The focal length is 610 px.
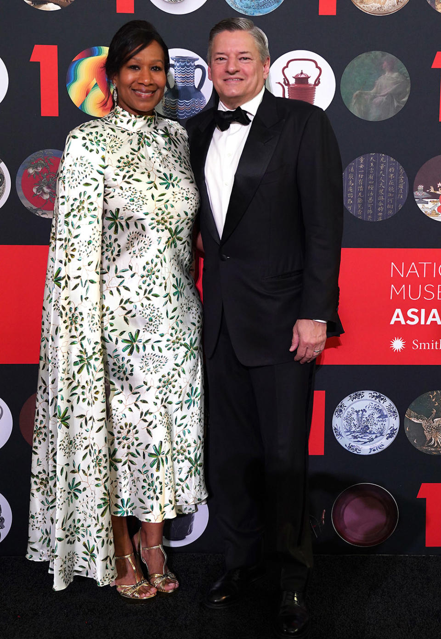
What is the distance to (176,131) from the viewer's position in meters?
1.98

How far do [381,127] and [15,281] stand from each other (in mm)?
1379

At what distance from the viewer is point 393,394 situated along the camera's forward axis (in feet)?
7.31

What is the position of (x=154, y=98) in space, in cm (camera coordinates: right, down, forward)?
(-20, -67, 185)

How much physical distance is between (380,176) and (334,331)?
62cm

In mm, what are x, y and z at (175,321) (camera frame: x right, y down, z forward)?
(-139, 6, 1904)

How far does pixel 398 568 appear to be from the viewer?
219cm

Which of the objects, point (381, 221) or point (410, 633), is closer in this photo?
point (410, 633)

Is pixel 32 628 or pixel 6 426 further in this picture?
pixel 6 426

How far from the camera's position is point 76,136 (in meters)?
1.76

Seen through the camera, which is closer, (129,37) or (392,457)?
(129,37)

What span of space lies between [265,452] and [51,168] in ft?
3.92

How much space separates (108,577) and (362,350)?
1.14 meters

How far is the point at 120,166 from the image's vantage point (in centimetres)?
179

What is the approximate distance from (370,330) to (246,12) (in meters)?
1.16

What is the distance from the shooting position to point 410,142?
2.10 meters

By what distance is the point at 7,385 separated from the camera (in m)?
2.21

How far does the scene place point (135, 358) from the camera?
189 cm

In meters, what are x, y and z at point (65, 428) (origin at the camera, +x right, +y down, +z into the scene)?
(-0.46, 0.33, 1.84)

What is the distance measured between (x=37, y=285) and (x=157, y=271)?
22.1 inches

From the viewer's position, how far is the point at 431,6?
2.05m
